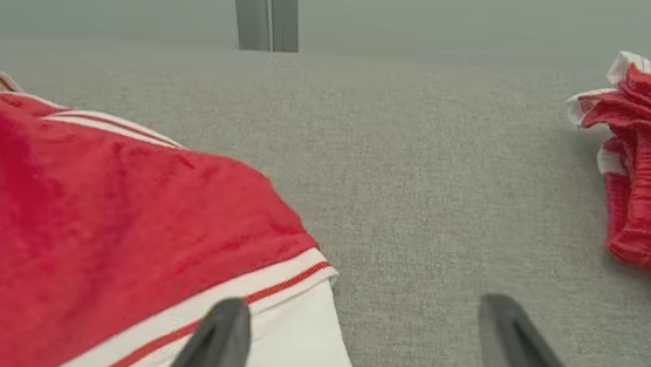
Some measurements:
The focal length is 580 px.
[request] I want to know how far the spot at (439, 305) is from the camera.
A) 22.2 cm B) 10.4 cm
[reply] A)
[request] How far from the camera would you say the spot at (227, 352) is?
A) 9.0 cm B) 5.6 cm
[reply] A)
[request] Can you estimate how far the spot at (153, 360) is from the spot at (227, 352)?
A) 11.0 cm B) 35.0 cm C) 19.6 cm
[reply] A)
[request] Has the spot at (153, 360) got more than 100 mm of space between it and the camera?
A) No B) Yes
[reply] B)
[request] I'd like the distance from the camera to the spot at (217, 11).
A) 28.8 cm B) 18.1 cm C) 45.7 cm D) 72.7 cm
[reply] D)
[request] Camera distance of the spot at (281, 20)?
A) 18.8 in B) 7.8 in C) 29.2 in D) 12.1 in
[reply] C)
